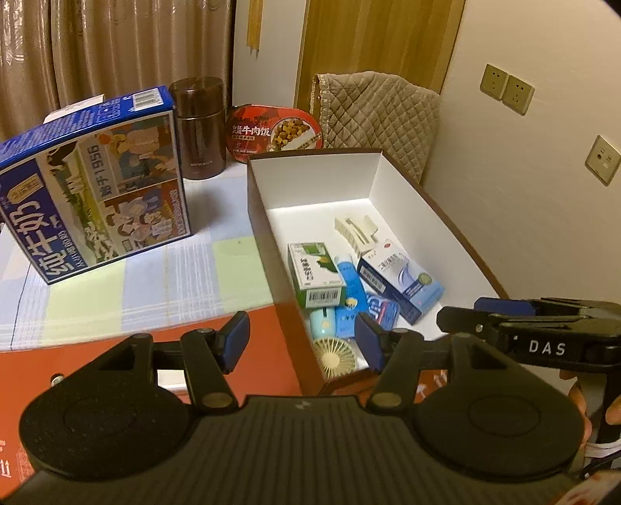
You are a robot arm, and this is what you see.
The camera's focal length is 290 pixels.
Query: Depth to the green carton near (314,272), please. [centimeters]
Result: 35.6
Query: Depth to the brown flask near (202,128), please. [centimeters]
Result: 48.7
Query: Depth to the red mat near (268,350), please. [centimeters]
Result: 34.0
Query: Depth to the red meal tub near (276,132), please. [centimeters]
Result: 56.7
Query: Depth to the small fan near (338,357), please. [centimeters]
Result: 30.4
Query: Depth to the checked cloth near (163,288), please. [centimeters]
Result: 37.7
